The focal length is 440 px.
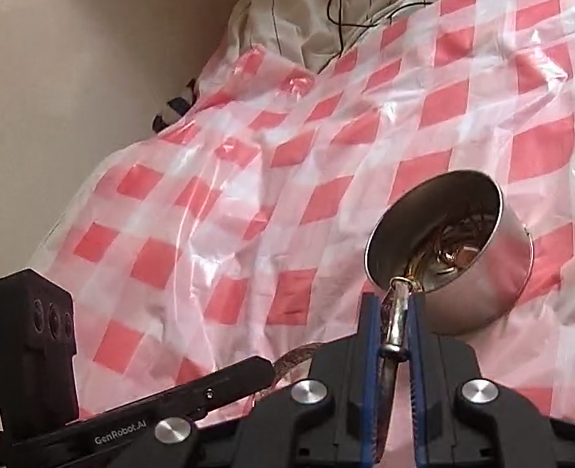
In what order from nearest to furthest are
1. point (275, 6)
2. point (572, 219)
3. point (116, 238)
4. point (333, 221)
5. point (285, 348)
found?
point (572, 219)
point (285, 348)
point (333, 221)
point (116, 238)
point (275, 6)

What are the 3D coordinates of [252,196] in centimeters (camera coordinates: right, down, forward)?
(-4.6, -4.7, 57.0)

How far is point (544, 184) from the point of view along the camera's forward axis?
0.258m

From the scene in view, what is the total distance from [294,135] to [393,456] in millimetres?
469

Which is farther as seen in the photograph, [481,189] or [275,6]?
[275,6]

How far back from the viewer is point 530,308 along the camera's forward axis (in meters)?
0.204

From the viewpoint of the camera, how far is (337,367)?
87 mm

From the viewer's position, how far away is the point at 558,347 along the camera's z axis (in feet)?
0.579

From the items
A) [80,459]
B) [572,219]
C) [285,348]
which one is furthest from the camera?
[285,348]

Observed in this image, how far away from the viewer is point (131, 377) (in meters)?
0.436

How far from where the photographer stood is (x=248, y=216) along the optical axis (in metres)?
0.548

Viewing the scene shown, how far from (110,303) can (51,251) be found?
6.13 inches

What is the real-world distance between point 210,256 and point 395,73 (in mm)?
324

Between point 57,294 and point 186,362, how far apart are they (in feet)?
0.739

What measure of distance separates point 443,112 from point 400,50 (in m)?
0.197

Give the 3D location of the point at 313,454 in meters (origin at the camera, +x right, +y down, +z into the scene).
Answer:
(0.003, 0.036, 0.066)

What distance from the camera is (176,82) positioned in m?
0.947

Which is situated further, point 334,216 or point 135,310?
point 135,310

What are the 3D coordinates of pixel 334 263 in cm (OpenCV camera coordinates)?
(3.9, 2.5, 37.2)

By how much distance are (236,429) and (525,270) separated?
21.6 centimetres

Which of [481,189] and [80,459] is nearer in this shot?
[80,459]

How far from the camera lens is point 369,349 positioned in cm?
9.0

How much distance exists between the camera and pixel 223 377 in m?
0.222
